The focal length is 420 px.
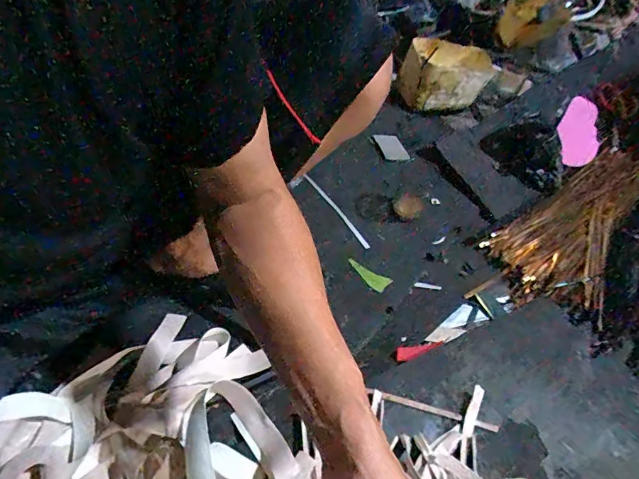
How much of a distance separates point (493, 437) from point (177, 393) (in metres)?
0.397

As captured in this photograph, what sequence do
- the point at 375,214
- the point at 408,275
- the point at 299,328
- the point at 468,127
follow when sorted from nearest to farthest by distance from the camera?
the point at 299,328
the point at 408,275
the point at 375,214
the point at 468,127

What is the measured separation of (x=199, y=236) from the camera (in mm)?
541

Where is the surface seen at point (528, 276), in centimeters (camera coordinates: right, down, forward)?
(34.8, 6.1, 68.7)

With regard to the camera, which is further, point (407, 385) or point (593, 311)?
point (593, 311)

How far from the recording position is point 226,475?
458mm

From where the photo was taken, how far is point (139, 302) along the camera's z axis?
60.2 cm

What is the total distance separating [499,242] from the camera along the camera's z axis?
0.736m

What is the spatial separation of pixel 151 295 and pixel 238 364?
161mm

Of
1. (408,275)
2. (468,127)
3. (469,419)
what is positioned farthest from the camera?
(468,127)

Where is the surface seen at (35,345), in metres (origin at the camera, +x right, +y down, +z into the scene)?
(-0.343, 0.128, 0.526)

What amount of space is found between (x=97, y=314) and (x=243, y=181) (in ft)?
1.160

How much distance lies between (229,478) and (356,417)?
0.239 meters

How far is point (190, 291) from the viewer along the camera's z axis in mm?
620

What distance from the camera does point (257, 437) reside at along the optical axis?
1.624 ft

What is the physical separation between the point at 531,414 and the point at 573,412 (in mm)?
56

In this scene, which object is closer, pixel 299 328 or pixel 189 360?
pixel 299 328

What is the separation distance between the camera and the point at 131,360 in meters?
0.541

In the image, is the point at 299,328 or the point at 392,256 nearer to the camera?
the point at 299,328

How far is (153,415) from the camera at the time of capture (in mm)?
496

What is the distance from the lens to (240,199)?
353 millimetres

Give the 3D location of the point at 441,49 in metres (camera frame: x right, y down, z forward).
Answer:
(0.262, -0.409, 0.896)

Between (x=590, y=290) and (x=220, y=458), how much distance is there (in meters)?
0.598
